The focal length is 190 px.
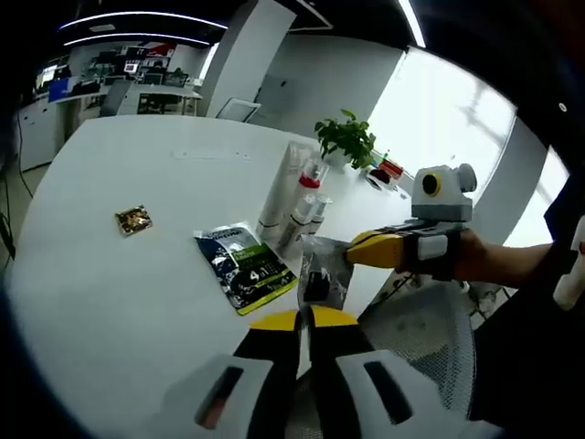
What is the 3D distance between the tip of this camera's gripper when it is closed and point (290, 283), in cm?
18.5

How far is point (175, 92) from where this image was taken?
165.8cm

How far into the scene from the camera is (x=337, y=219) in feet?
1.840

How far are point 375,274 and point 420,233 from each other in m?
0.296

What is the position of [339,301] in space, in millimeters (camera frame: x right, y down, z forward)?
(34, 66, 142)

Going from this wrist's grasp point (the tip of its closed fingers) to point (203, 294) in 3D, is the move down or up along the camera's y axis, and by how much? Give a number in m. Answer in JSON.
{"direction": "down", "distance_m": 0.050}

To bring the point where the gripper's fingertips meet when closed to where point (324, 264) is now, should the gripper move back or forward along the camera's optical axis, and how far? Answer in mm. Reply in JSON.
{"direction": "forward", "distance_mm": 20}

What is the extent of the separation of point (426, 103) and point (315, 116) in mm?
1677

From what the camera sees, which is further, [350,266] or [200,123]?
[200,123]

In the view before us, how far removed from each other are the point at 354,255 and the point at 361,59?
3.183 m

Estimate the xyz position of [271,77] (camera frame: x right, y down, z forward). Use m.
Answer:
(-0.485, -2.718, 2.971)

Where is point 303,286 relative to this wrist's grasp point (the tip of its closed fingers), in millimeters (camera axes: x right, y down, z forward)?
(7, -2, 9)

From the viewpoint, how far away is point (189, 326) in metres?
0.180

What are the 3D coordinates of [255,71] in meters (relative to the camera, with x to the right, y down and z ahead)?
(-0.638, -2.247, 2.281)

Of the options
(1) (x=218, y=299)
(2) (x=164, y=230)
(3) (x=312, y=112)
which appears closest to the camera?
(1) (x=218, y=299)

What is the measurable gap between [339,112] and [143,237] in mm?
2870

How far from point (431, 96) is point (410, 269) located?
272.7cm

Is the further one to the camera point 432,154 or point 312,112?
point 312,112

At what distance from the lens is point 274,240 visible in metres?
0.362

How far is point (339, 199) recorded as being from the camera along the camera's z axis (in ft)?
2.276

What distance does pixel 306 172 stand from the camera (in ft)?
1.074

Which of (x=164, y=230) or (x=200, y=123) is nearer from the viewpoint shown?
(x=164, y=230)

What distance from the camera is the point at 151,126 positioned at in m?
0.567

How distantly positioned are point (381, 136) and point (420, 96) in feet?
2.731

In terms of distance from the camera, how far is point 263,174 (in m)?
0.595

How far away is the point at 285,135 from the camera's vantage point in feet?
4.155

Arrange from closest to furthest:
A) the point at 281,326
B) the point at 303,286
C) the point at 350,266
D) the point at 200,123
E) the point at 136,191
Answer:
the point at 281,326, the point at 303,286, the point at 350,266, the point at 136,191, the point at 200,123
